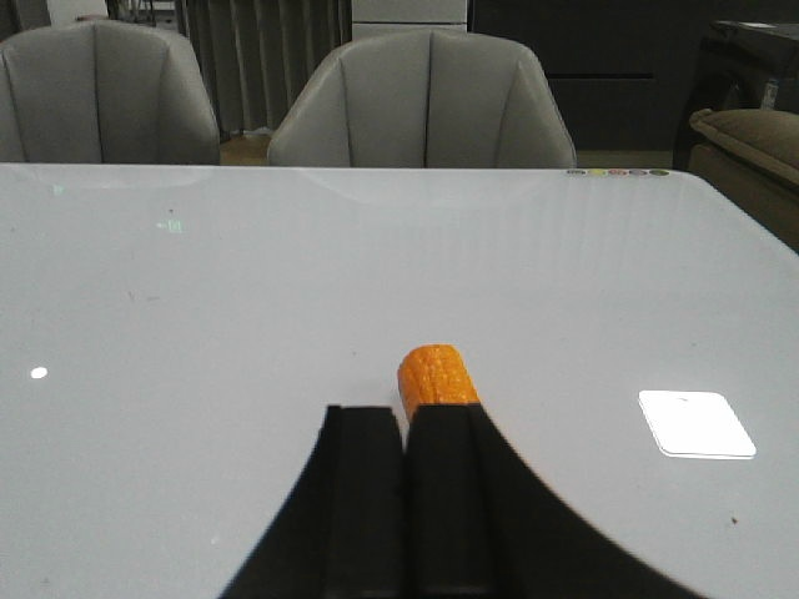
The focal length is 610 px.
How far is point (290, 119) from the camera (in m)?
0.964
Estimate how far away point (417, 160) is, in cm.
102.4
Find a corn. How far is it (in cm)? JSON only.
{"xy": [431, 374], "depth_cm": 36.5}
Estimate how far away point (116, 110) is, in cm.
112.6
